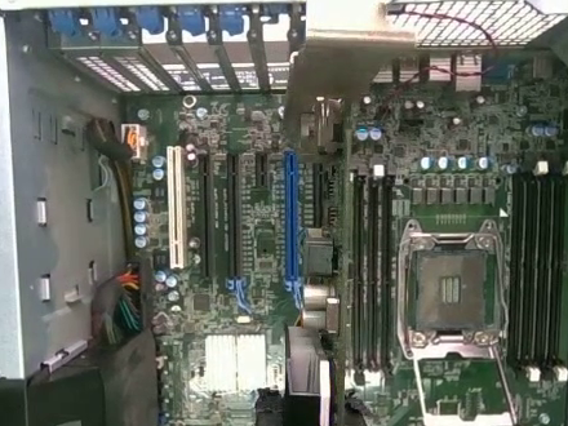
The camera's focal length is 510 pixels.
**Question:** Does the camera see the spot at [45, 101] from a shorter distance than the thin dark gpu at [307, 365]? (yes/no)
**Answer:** no

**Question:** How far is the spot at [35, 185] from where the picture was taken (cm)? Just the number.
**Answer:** 24.8

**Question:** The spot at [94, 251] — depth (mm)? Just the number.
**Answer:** 320

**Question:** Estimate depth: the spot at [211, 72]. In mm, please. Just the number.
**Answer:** 319

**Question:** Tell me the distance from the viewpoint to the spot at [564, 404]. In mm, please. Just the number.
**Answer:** 368

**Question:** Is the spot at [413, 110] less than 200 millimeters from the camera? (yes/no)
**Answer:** no

